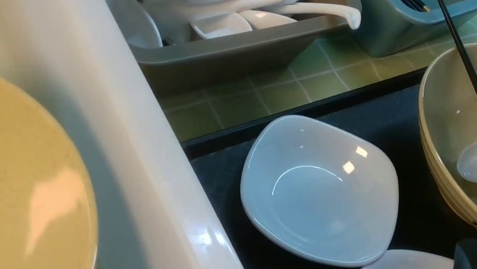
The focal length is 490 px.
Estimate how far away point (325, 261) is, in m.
0.367
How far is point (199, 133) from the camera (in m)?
0.426
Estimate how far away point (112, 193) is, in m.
0.277
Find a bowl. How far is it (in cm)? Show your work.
Position in the image: (319, 182)
Opposite edges: (245, 162), (395, 224)
Apparent span = √((395 - 245)² + (224 - 162)²) = 162 px
Physical span ≈ 12.9 cm
Distance from the camera = focal length · physical span / apparent span = 490 · 12.9 / 162 = 39.0 cm
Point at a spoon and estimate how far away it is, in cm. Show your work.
Position in the image: (226, 24)
Opposite edges: (195, 30), (247, 21)
Apparent span = √((247 - 195)² + (30 - 21)²) = 53 px
Physical span ≈ 4.5 cm
Distance from the camera = focal length · physical span / apparent span = 490 · 4.5 / 53 = 41.6 cm
